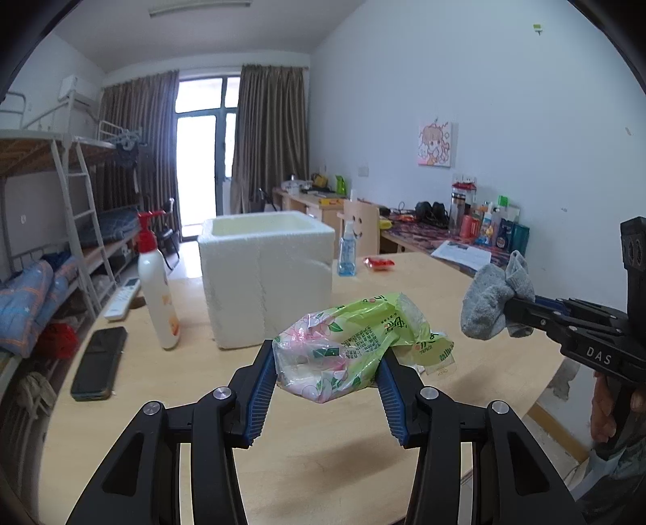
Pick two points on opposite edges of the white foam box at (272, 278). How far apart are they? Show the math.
True size ≈ 17.6 cm
Endpoints: (202, 284), (333, 273)
Size in pixels = sqrt((333 - 202)^2 + (284 - 273)^2) = 131 px
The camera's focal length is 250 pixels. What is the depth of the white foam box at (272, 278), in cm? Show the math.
Depth = focal length * true size / size in pixels = 250 * 17.6 / 131 = 33.6 cm
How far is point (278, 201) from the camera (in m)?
3.218
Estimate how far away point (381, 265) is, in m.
0.624
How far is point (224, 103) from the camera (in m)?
2.804
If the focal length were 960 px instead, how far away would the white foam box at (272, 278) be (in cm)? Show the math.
Depth = focal length * true size / size in pixels = 960 * 17.6 / 131 = 129.0 cm
